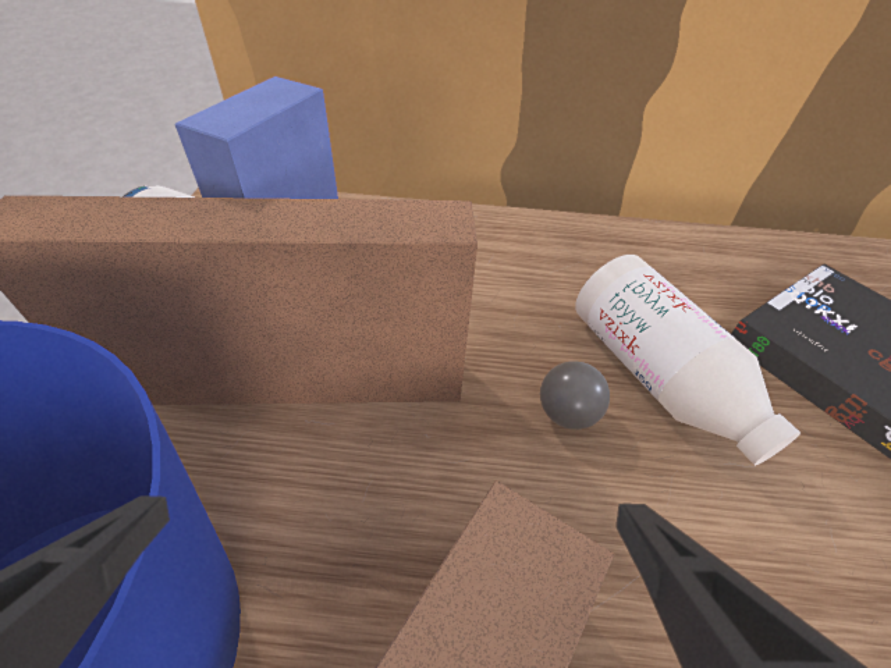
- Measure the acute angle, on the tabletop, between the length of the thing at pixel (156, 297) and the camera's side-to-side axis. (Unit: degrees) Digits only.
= 2
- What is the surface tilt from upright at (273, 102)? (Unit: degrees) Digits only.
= 90
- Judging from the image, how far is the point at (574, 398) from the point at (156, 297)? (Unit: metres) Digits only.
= 0.232
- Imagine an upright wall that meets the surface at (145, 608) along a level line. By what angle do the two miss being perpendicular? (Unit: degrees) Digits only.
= 85
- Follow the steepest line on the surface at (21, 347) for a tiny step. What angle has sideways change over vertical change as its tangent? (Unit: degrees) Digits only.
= 5
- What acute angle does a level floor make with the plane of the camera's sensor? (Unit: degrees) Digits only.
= 42
